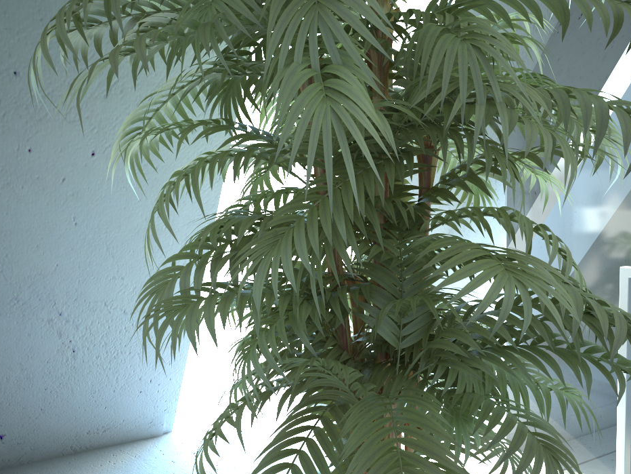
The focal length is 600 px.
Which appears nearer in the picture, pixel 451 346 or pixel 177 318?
pixel 177 318

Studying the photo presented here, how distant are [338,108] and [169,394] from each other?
2241mm

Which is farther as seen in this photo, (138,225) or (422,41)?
(138,225)

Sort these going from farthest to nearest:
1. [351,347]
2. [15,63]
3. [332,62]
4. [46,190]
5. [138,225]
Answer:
[138,225], [46,190], [15,63], [351,347], [332,62]

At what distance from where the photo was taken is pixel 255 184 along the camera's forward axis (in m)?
1.26

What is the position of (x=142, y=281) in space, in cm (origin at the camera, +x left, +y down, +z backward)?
(61, 15, -212)

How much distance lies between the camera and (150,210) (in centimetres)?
193

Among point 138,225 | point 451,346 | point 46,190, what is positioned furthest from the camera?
point 138,225

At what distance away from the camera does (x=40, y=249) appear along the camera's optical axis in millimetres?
1862

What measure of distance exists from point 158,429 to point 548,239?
7.55 feet

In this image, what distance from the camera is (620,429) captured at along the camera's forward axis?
1821mm

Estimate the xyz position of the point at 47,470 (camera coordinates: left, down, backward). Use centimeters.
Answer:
(110, 95, -246)

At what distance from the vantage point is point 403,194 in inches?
41.8

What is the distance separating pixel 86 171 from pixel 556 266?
1612mm

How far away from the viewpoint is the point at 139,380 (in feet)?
8.12

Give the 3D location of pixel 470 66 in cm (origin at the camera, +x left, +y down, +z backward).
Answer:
(-16, -18, -62)

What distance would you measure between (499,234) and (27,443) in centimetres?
209

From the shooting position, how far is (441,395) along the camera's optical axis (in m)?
0.91

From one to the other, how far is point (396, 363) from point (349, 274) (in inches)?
6.7

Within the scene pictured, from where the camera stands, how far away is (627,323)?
2.60 ft

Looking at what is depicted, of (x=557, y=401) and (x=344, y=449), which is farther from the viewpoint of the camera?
(x=557, y=401)

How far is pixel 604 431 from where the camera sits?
79.3 inches

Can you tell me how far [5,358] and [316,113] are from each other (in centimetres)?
190
